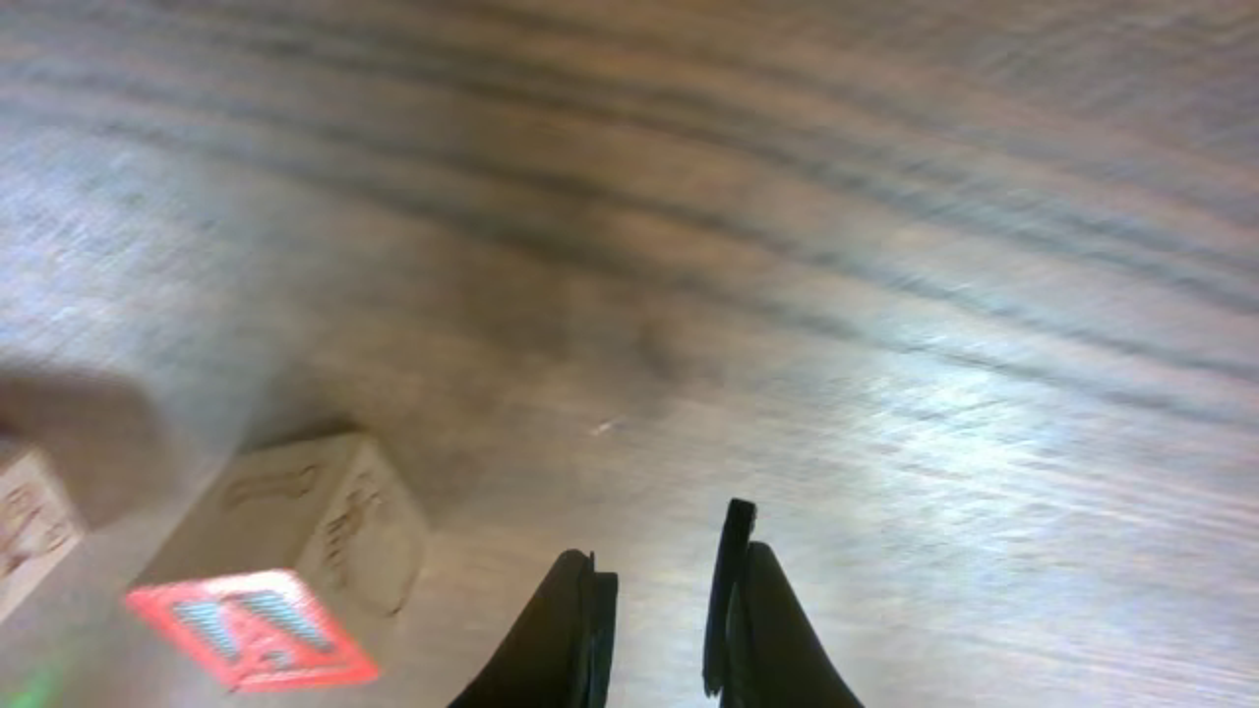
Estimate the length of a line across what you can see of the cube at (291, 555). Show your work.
Actual span ≈ 4.1 cm
Opposite edges: (209, 491), (390, 633)
Apparent span = √((390 - 209)² + (633 - 491)²) = 230 px
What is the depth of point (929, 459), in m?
0.111
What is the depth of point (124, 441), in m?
0.119
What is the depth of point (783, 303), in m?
0.095
